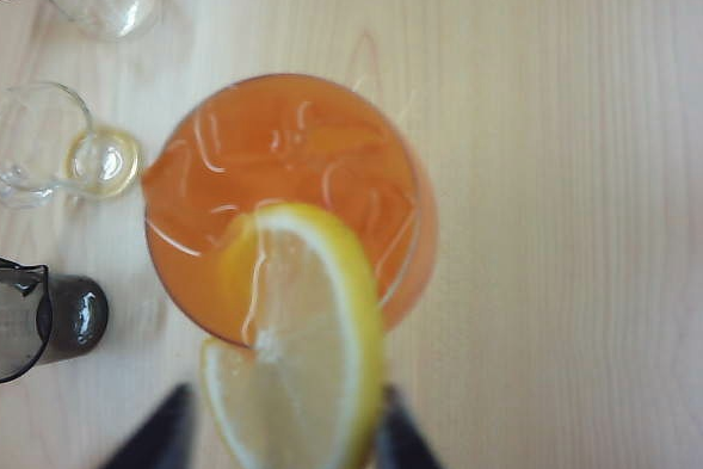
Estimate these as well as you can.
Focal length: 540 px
<question>Are my fingertips within 47 mm of the lemon slice at <295, 356>?</question>
<answer>yes</answer>
<question>How much farther forward along the tool axis is the dark grey measuring cup at <16, 318> than the fingertips?</question>
<answer>~165 mm</answer>
<question>Can you tell how far the goblet at <290, 176> is from the camera?</question>
<answer>~119 mm</answer>
<question>How far sideways must you move the gripper to be aligned with the dark grey measuring cup at <16, 318>?</question>
<answer>171 mm to the left</answer>
